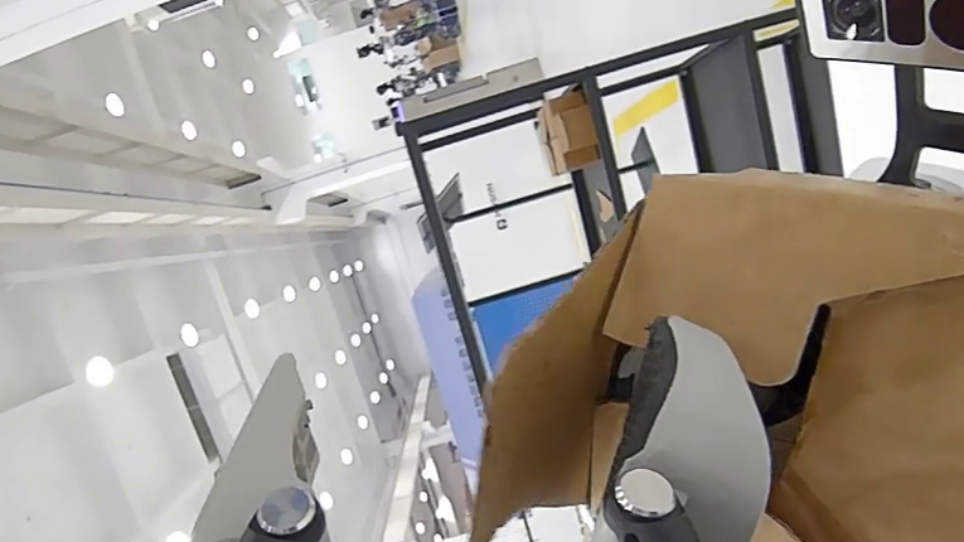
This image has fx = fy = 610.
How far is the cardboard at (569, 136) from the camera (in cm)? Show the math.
Real span ≈ 16.5 cm
Edge pixels: (555, 97), (580, 168)
Apparent span = √((580 - 555)² + (168 - 97)²) = 75 px
Depth = focal length · real span / apparent span = 610 · 16.5 / 75 = 134.2 cm
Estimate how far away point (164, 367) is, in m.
4.523
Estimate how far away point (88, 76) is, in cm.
433.3
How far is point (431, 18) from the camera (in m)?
4.884
